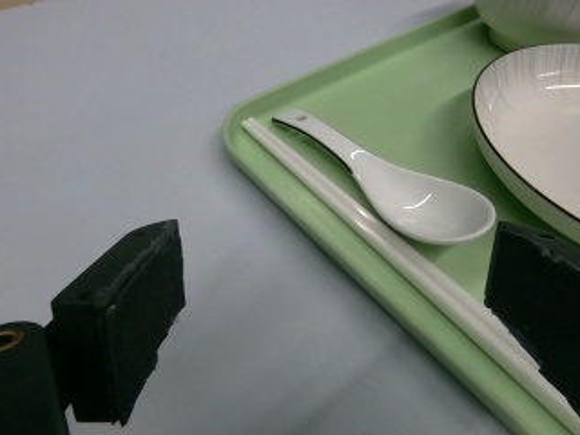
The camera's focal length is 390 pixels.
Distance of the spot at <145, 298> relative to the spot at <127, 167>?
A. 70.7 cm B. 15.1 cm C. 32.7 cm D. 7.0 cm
B. 15.1 cm
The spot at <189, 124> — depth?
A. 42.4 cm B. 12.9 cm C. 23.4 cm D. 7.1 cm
C. 23.4 cm
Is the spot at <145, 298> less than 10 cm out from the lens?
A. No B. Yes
B. Yes
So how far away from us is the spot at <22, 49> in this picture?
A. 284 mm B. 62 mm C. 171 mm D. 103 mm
A. 284 mm
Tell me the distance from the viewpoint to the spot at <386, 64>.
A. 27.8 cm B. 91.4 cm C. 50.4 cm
A. 27.8 cm
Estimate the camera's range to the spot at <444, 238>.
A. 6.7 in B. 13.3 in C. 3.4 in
A. 6.7 in
